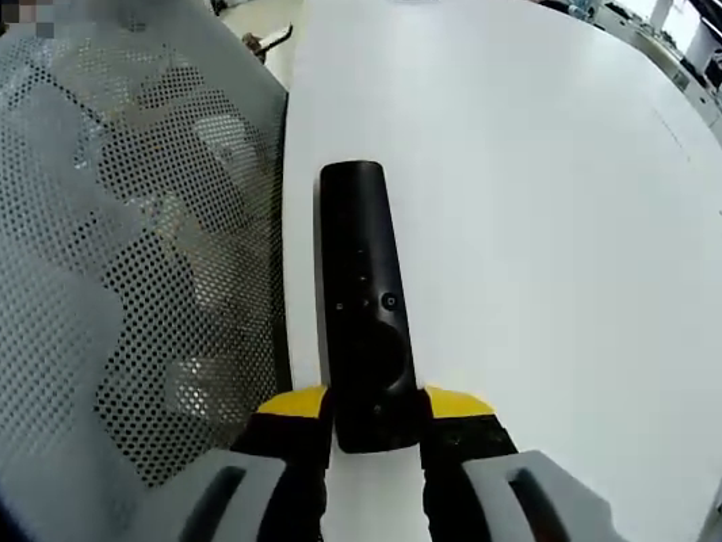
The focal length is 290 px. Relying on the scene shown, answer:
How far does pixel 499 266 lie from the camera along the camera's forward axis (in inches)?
5.87

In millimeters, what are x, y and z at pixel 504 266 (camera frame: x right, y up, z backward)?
(82, 2, -149)

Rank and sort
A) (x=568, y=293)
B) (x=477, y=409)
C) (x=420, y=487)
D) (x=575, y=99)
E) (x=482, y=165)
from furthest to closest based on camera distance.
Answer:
(x=575, y=99) > (x=482, y=165) > (x=568, y=293) > (x=420, y=487) > (x=477, y=409)

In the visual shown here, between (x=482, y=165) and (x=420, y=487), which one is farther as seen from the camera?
(x=482, y=165)

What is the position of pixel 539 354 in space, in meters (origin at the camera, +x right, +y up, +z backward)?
(0.097, -0.047, -0.130)

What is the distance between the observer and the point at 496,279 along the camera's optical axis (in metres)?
0.146

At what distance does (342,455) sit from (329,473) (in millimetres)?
13

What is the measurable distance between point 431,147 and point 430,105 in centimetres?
5.2

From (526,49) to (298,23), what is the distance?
1.065 ft

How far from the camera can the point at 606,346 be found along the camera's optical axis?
0.409 feet

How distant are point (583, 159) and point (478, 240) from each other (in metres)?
0.145

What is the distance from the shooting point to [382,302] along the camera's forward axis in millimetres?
128

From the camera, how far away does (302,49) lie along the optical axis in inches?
9.83

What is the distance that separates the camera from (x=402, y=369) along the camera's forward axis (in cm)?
11.7

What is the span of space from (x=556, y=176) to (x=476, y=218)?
8.6 cm

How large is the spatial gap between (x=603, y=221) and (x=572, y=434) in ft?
0.498

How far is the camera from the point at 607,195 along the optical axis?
0.161 meters

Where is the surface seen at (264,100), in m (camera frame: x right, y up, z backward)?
(-0.080, 0.136, -0.191)

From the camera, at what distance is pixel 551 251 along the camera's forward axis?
0.150 metres

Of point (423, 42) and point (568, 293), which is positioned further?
point (423, 42)

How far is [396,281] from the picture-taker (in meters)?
0.136

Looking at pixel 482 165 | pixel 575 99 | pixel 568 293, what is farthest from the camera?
pixel 575 99
